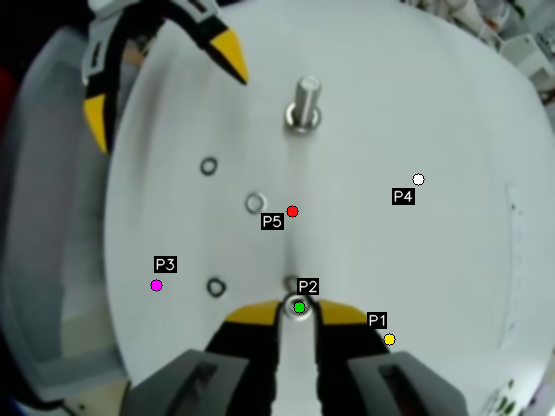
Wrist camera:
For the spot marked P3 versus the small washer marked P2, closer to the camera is the small washer marked P2.
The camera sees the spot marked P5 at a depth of eight inches.
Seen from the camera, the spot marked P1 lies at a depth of seven inches.
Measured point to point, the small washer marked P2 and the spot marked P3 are six inches apart.
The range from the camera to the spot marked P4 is eight inches.
